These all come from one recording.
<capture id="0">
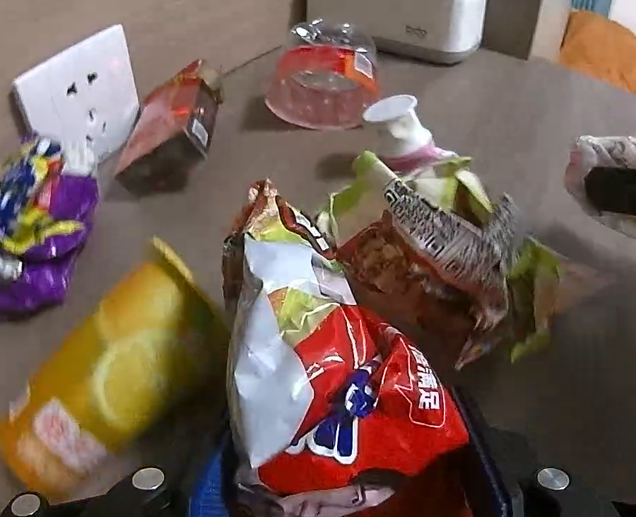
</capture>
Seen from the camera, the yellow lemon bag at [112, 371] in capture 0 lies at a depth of 11.6 centimeters.
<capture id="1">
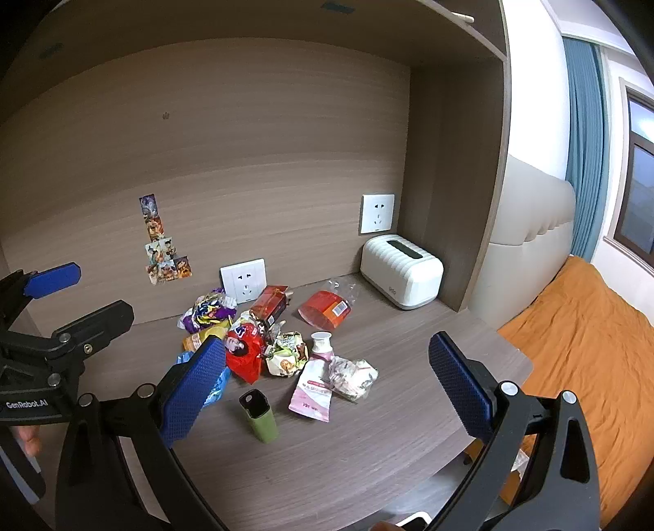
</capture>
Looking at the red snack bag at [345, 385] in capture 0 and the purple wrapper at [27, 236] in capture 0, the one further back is the purple wrapper.
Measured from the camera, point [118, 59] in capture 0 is 24.5 centimeters away.
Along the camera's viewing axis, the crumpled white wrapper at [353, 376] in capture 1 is 29.9 centimeters out.
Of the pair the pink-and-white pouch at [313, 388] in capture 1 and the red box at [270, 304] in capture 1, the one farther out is the red box.
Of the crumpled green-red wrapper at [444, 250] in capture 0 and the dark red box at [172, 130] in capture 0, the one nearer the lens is the crumpled green-red wrapper.
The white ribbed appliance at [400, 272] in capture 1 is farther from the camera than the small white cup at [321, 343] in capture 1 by 9.5 centimeters.
